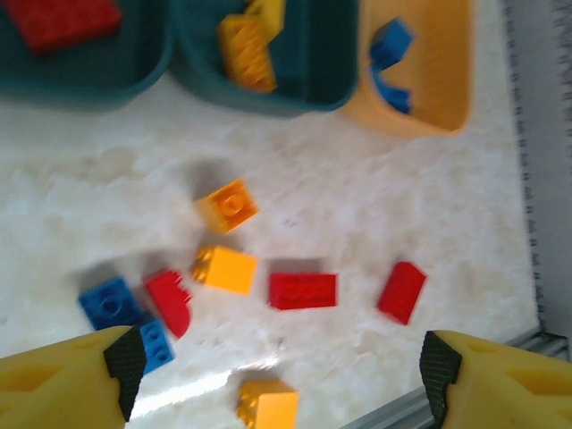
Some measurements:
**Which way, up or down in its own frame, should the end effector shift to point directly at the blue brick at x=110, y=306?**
down

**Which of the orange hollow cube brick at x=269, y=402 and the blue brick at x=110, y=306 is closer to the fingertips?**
blue brick

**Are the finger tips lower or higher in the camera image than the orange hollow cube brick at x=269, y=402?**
higher

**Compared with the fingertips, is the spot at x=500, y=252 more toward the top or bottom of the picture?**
top

